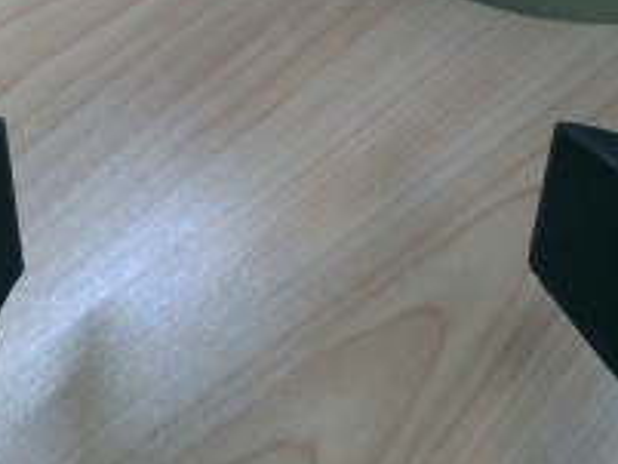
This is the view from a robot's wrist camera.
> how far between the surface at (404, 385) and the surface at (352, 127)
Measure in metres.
roughly 0.057 metres
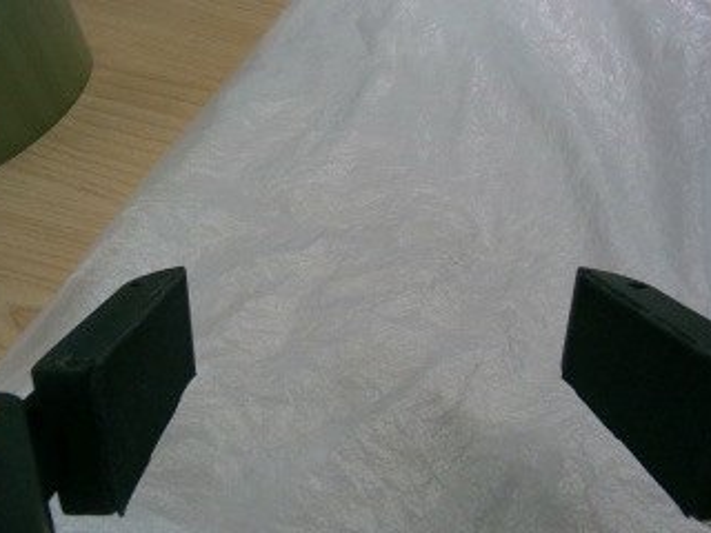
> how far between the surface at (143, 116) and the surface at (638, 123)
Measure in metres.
roughly 0.214 metres
